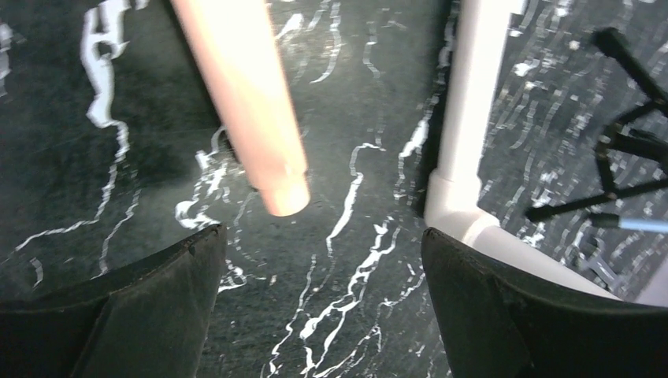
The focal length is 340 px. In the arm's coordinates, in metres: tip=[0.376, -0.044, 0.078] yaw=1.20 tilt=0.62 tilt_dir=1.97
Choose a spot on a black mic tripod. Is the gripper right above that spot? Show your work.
Black mic tripod: at (639, 143)
Where the gripper would land: (293, 200)
Gap right in the image ≈ 0.304 m
Gap up in the image ≈ -0.005 m, after correcting for the viewing angle (in raw pixels, the point is above the landing spot)
Image right, in the arm's axes = (cos(yaw), sin(yaw)) = (cos(1.20), sin(1.20)) = (0.362, 0.932)
Image up, in the arm's axes = (-sin(yaw), cos(yaw)) = (-0.932, 0.362)
Move = gap right × image right + gap up × image up = 0.304 × (0.362, 0.932) + (-0.005) × (-0.932, 0.362) = (0.115, 0.282) m
Goal = tip + move = (0.376, -0.044) + (0.115, 0.282) = (0.491, 0.238) m
Distance to move = √(0.115² + 0.282²) = 0.305 m
Lined up (within 0.02 m)? 0.305 ≥ 0.02, so no
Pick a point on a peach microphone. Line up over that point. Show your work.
Peach microphone: at (226, 25)
Where the gripper would land: (293, 200)
Gap right in the image ≈ -0.027 m
Gap up in the image ≈ 0.082 m
Image right, in the arm's axes = (cos(yaw), sin(yaw)) = (cos(1.20), sin(1.20)) = (0.362, 0.932)
Image up, in the arm's axes = (-sin(yaw), cos(yaw)) = (-0.932, 0.362)
Move = gap right × image right + gap up × image up = -0.027 × (0.362, 0.932) + 0.082 × (-0.932, 0.362) = (-0.086, 0.005) m
Goal = tip + move = (0.376, -0.044) + (-0.086, 0.005) = (0.290, -0.039) m
Distance to move = √((-0.086)² + 0.005²) = 0.086 m
Lined up to begin with (within 0.02 m)? 0.086 ≥ 0.02, so no
